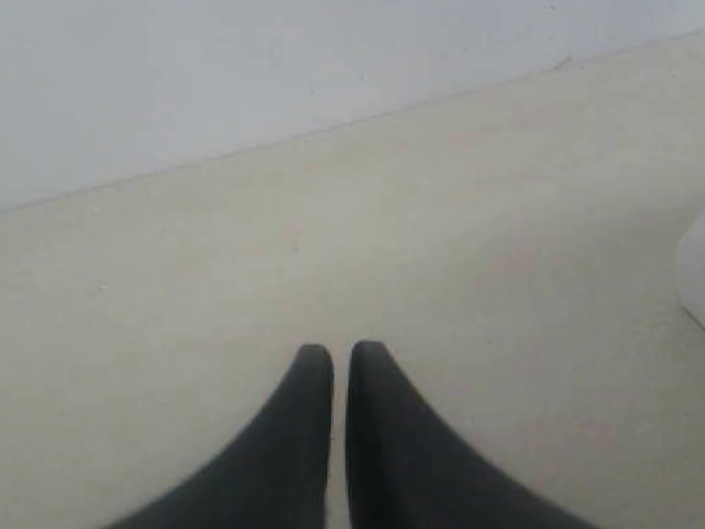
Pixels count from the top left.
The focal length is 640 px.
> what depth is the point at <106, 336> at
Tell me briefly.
Estimated at 465 millimetres.
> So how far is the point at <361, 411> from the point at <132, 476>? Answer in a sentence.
I'd say 304 millimetres.
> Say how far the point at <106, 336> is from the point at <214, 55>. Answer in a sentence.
It comes to 308 millimetres.
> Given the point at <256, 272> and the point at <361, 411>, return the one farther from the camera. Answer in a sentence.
The point at <256, 272> is the more distant one.
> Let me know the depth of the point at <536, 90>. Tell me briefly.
Looks like 693 millimetres.
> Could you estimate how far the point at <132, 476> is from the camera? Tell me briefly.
Roughly 357 millimetres from the viewpoint.
